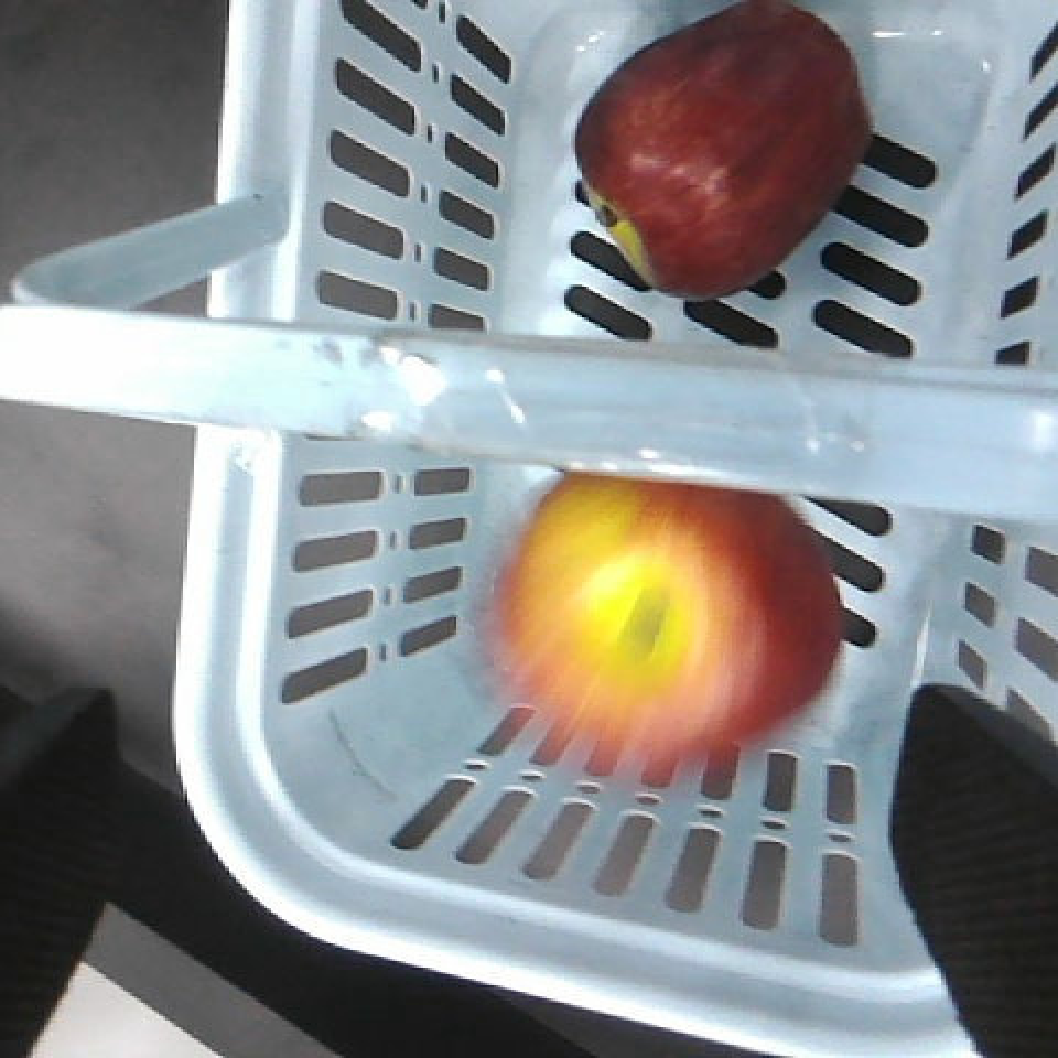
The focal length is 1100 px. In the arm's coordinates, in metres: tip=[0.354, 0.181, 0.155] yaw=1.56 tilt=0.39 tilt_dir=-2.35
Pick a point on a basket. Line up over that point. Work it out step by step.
Basket: pixel (992, 221)
Spot straight below the gripper: (659, 595)
Error right in the picture ≈ 0.077 m
Error up in the picture ≈ 0.096 m
Picture right, in the arm's axes = (cos(yaw), sin(yaw)) = (cos(1.56), sin(1.56)) = (0.011, 1.000)
Picture up, in the arm's axes = (-sin(yaw), cos(yaw)) = (-1.000, 0.011)
Move = error right × picture right + error up × picture up = 0.077 × (0.011, 1.000) + 0.096 × (-1.000, 0.011) = (-0.095, 0.078) m
Goal = tip + move = (0.354, 0.181) + (-0.095, 0.078) = (0.259, 0.259) m
Length of the move = √((-0.095)² + 0.078²) = 0.123 m
Lined up to begin with (within 0.02 m)? 0.123 ≥ 0.02, so no
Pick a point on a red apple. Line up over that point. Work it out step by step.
Red apple: pixel (724, 137)
Spot straight below the gripper: (659, 595)
Error right in the picture ≈ 0.002 m
Error up in the picture ≈ 0.111 m
Picture right, in the arm's axes = (cos(yaw), sin(yaw)) = (cos(1.56), sin(1.56)) = (0.011, 1.000)
Picture up, in the arm's axes = (-sin(yaw), cos(yaw)) = (-1.000, 0.011)
Move = error right × picture right + error up × picture up = 0.002 × (0.011, 1.000) + 0.111 × (-1.000, 0.011) = (-0.111, 0.003) m
Goal = tip + move = (0.354, 0.181) + (-0.111, 0.003) = (0.243, 0.184) m
Length of the move = √((-0.111)² + 0.003²) = 0.111 m
Lined up to begin with (within 0.02 m)? 0.111 ≥ 0.02, so no
